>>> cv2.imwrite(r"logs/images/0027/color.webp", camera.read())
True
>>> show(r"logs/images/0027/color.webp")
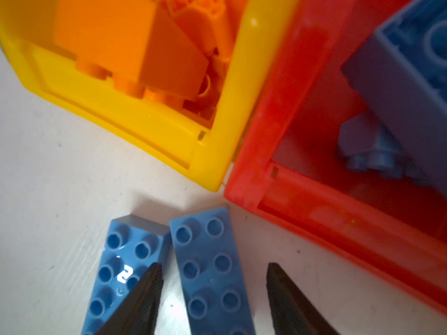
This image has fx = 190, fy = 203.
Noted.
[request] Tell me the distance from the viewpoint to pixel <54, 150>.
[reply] Estimated at 12.6cm.
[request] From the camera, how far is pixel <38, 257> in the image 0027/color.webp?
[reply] Roughly 11.9cm.
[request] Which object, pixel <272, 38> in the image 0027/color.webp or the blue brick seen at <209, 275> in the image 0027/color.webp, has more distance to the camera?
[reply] the blue brick seen at <209, 275> in the image 0027/color.webp
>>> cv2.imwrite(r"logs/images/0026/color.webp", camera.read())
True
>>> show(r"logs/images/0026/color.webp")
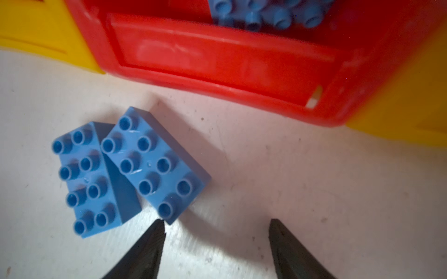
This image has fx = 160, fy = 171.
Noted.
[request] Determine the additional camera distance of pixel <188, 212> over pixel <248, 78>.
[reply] About 3.9cm.
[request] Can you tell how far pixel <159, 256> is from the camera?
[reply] Roughly 8.7cm from the viewpoint.
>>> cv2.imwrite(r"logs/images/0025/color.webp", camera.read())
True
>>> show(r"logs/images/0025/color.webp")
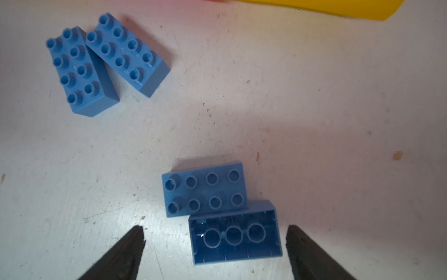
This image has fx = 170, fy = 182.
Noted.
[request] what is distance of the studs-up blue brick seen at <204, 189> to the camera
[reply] The depth is 12.6cm.
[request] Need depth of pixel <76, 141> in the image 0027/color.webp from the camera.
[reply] Depth: 12.6cm.
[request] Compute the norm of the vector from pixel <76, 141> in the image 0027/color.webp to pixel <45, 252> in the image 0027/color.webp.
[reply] Approximately 7.2cm.
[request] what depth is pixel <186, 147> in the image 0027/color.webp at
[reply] Its depth is about 8.1cm.
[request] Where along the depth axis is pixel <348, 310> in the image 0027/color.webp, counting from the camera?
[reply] 10.8cm, roughly.
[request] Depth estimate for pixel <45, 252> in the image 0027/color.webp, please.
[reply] Roughly 11.9cm.
